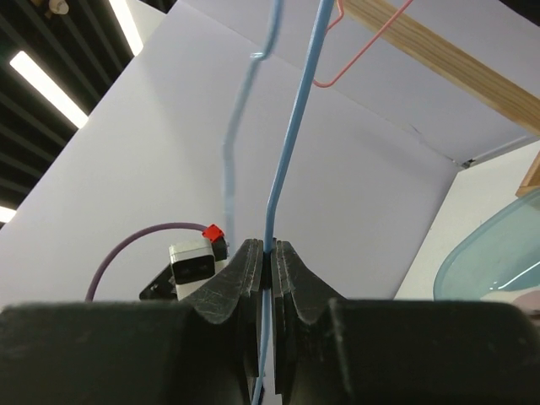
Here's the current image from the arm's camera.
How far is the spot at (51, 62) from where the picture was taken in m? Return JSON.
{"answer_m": 2.410}
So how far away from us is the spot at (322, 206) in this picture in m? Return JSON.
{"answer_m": 0.875}
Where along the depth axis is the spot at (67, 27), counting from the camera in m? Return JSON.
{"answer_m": 2.367}
